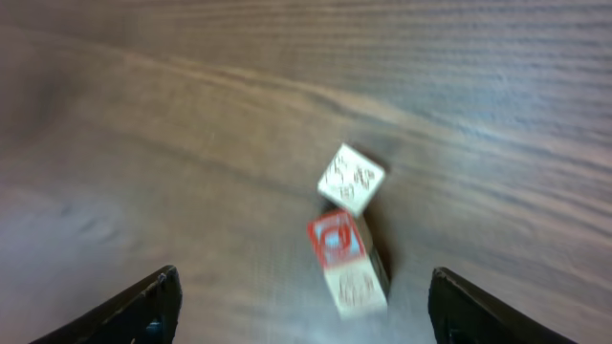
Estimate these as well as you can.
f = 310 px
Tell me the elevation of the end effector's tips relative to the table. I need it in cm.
The drop is 12.0cm.
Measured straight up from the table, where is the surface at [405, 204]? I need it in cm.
It's 0.0cm up.
